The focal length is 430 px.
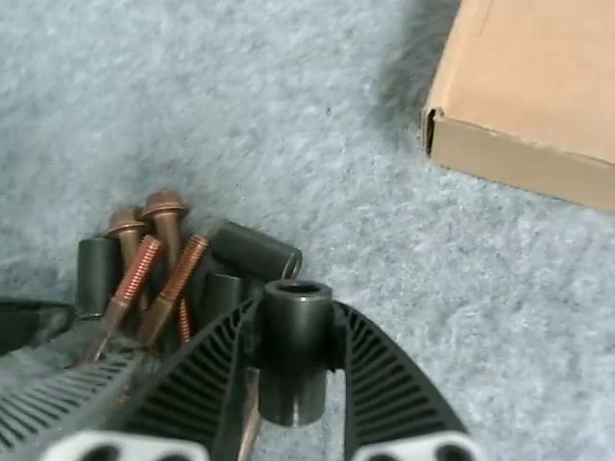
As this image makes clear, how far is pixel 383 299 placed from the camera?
0.167 metres

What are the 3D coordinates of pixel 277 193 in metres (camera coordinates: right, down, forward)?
(-0.018, -0.016, 0.187)

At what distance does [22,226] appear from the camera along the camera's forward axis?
20.7cm

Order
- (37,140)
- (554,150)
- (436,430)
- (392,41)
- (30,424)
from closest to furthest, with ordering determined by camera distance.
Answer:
(436,430) → (30,424) → (554,150) → (392,41) → (37,140)

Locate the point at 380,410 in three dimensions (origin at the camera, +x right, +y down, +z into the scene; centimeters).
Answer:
(1.2, 3.5, 8.6)

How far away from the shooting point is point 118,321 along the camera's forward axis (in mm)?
169

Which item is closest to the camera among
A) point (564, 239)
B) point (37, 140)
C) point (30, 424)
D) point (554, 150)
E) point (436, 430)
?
point (436, 430)

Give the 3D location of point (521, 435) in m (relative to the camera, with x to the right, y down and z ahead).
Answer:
(0.069, 0.069, 0.147)

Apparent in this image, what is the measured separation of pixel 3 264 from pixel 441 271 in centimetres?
19.8

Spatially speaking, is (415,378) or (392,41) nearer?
(415,378)

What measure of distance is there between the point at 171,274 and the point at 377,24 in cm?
14.4

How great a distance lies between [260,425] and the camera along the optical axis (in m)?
0.163

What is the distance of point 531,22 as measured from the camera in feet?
0.609

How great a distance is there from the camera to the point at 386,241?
0.569 feet

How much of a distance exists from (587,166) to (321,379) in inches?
4.08

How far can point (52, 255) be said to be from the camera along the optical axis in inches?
7.85

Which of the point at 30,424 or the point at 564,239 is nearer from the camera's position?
the point at 30,424

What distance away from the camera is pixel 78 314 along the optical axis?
0.176m

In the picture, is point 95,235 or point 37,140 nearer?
point 95,235

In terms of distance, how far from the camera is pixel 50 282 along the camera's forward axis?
0.642 feet

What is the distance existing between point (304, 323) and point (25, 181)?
17.8 cm

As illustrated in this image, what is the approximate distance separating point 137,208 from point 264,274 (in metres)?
0.068

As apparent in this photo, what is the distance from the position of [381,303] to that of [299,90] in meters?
0.103
